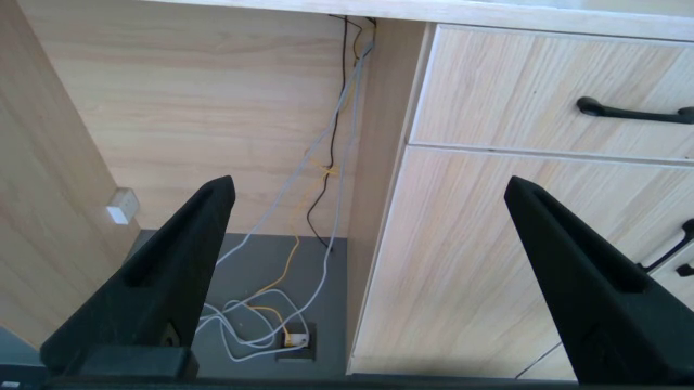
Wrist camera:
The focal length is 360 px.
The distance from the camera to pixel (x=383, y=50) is 23in.
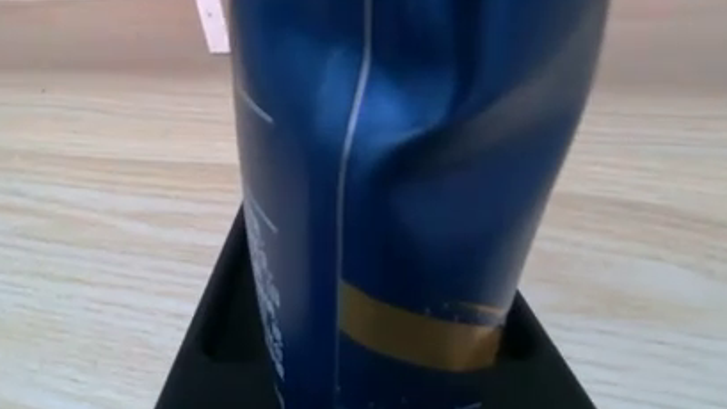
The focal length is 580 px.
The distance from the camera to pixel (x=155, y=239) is 10in.
